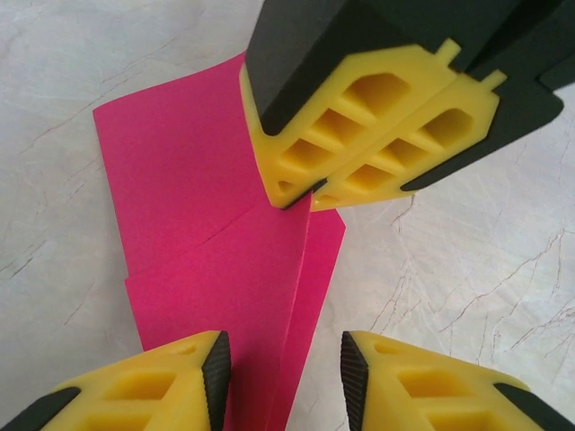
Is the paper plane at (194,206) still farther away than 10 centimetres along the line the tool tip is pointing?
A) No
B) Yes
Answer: A) No
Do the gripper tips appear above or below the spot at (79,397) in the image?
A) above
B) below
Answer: A) above
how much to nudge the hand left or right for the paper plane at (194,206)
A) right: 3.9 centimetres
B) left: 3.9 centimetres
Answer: B) left: 3.9 centimetres
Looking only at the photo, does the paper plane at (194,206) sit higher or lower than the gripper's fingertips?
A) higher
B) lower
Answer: A) higher
